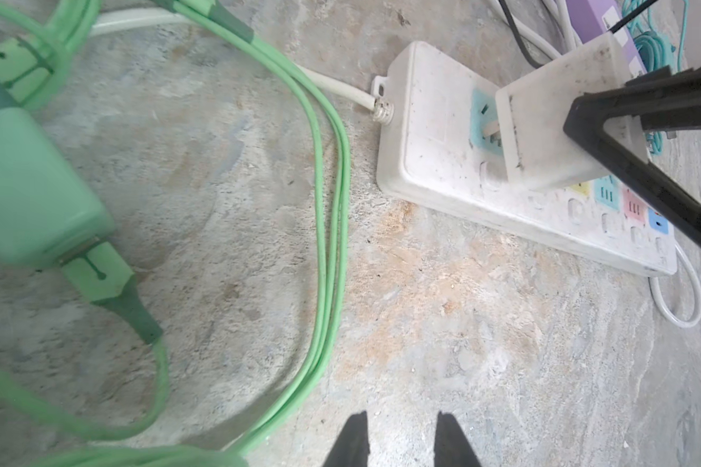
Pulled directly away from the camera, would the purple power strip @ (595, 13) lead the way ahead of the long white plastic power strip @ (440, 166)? Yes.
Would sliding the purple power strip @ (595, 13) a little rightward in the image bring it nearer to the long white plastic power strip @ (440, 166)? No.
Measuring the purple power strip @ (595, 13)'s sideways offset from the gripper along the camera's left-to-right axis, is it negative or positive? Positive.
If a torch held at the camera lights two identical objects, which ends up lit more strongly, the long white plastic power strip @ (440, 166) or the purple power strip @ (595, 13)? The long white plastic power strip.
